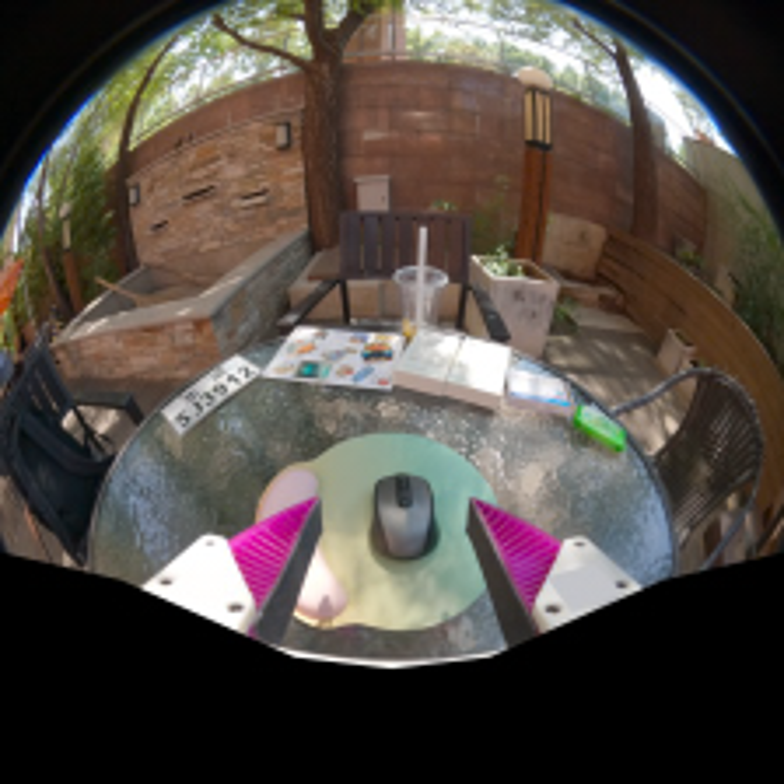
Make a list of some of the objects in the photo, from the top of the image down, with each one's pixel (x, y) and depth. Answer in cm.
1. black chair: [372, 246], 108.4 cm
2. clear plastic cup: [435, 281], 49.2 cm
3. stone planter: [526, 302], 154.1 cm
4. sticker sheet: [306, 355], 49.9 cm
5. white book: [425, 365], 43.2 cm
6. white book: [477, 372], 42.3 cm
7. white number card: [215, 390], 43.1 cm
8. white book: [547, 393], 40.4 cm
9. green plastic box: [589, 421], 35.7 cm
10. gray computer mouse: [404, 505], 26.1 cm
11. green mouse pad: [386, 596], 22.3 cm

